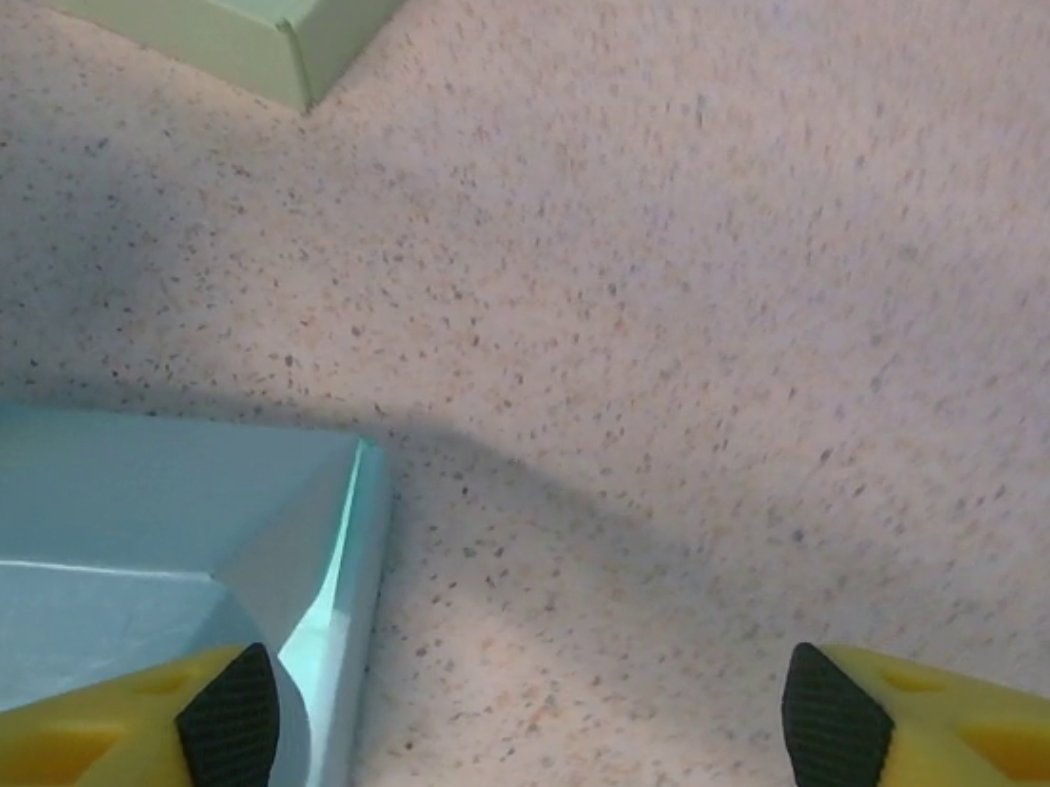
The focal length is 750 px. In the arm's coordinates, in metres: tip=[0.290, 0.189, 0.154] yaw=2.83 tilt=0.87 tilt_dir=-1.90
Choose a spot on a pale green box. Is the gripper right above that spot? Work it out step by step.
Pale green box: at (274, 18)
Going straight down, the gripper lands at: (521, 713)
Error right in the image ≈ -0.094 m
Error up in the image ≈ 0.247 m
Image right, in the arm's axes = (cos(yaw), sin(yaw)) = (cos(2.83), sin(2.83)) = (-0.952, 0.307)
Image up, in the arm's axes = (-sin(yaw), cos(yaw)) = (-0.307, -0.952)
Move = error right × image right + error up × image up = -0.094 × (-0.952, 0.307) + 0.247 × (-0.307, -0.952) = (0.014, -0.264) m
Target = tip + move = (0.290, 0.189) + (0.014, -0.264) = (0.304, -0.075) m
Length of the move = √(0.014² + (-0.264)²) = 0.264 m
Lined up (within 0.02 m)? 0.264 ≥ 0.02, so no
